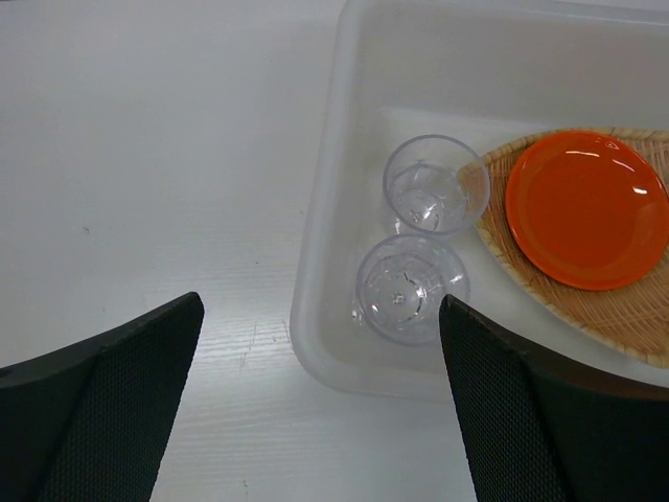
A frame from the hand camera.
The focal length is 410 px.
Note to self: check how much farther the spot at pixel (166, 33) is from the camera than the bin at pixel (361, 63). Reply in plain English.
In this image, the spot at pixel (166, 33) is behind the bin at pixel (361, 63) by roughly 12.3 cm.

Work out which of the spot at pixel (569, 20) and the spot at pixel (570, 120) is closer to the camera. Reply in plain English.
Depth-wise, of the spot at pixel (569, 20) and the spot at pixel (570, 120), the nearer is the spot at pixel (569, 20).

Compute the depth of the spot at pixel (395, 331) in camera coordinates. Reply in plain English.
From the viewpoint of this photo, the spot at pixel (395, 331) is 38.3 cm away.

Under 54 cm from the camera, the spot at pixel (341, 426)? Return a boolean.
True

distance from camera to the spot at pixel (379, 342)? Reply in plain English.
In this image, the depth of the spot at pixel (379, 342) is roughly 38.1 cm.

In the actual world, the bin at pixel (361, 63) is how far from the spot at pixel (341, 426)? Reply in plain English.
The bin at pixel (361, 63) and the spot at pixel (341, 426) are 31.0 cm apart.

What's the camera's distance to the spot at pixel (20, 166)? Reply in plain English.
The z-distance from the camera to the spot at pixel (20, 166) is 41.7 cm.

